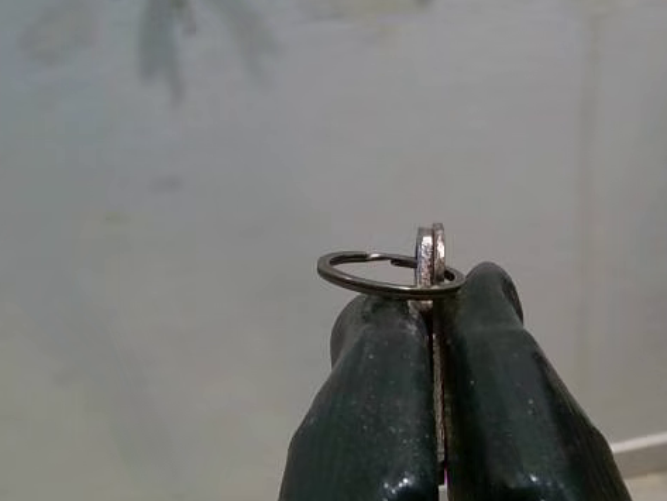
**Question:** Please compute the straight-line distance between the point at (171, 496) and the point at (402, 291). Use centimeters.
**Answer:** The point at (171, 496) and the point at (402, 291) are 88.8 cm apart.

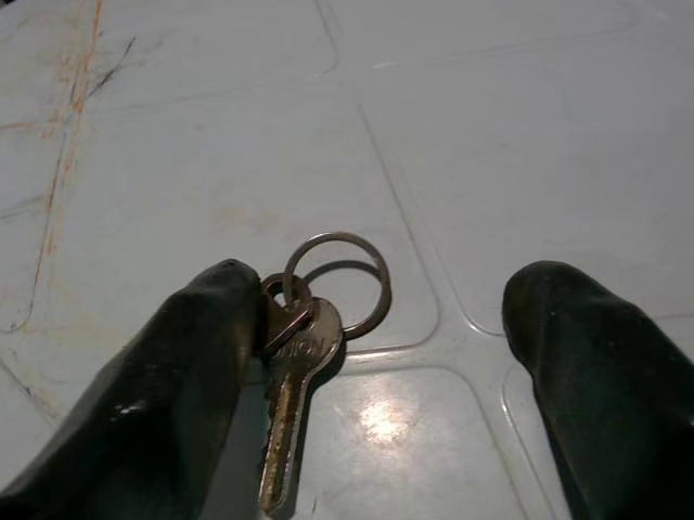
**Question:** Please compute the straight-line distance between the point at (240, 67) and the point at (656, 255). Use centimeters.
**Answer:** The point at (240, 67) and the point at (656, 255) are 15.4 cm apart.

